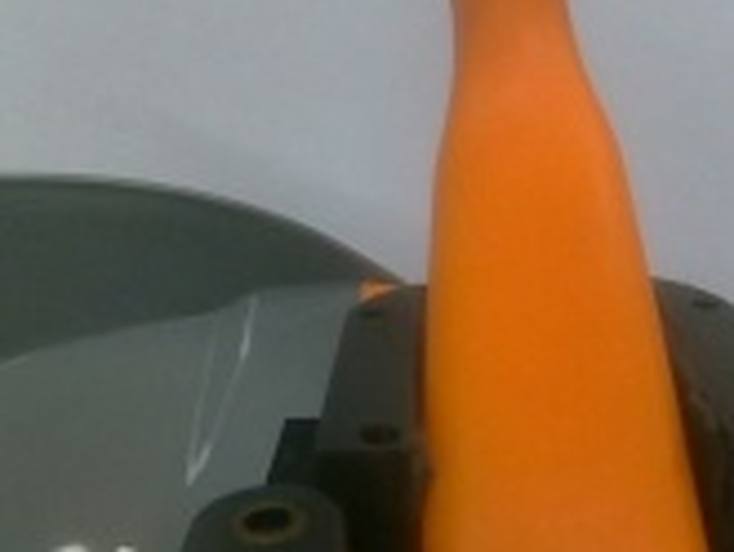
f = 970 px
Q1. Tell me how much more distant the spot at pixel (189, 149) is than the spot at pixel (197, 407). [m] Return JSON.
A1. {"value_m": 0.051}

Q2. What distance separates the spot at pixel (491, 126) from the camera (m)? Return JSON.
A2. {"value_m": 0.124}

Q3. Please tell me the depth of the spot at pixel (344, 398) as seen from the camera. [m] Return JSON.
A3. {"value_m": 0.086}

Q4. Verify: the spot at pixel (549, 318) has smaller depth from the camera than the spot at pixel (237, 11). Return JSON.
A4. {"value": true}

